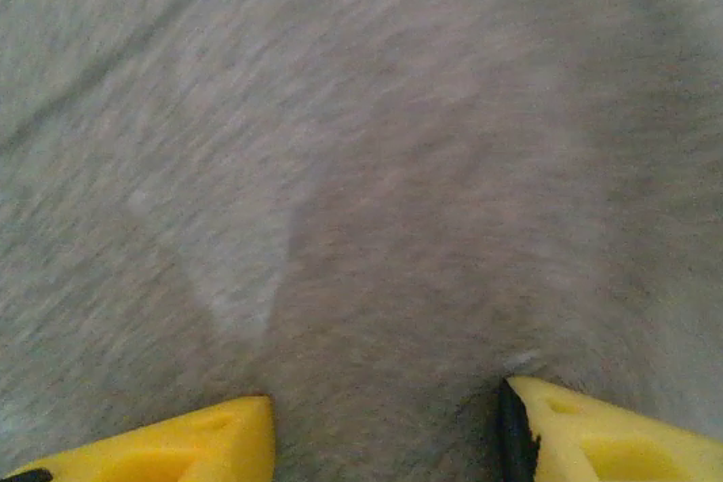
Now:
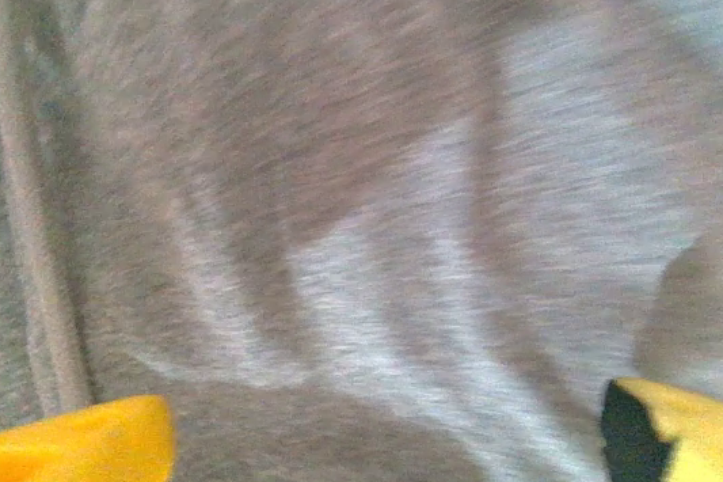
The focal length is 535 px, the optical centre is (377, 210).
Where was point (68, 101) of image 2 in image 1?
out of view
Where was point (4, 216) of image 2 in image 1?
out of view
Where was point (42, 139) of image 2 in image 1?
out of view
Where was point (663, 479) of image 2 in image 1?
on the gripper
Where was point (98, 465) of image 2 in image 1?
on the gripper
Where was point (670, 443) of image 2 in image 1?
on the gripper
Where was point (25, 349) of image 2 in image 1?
out of view
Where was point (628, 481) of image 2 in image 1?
on the gripper
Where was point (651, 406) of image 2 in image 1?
on the gripper
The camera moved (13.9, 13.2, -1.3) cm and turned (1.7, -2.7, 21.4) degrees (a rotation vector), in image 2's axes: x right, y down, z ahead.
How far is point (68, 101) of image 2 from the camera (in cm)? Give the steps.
In image 1: out of view, so can't triangulate
Estimated depth ≈ 12.8 cm
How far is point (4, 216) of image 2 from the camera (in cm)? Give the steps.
In image 1: out of view, so can't triangulate
Estimated depth ≈ 13.1 cm
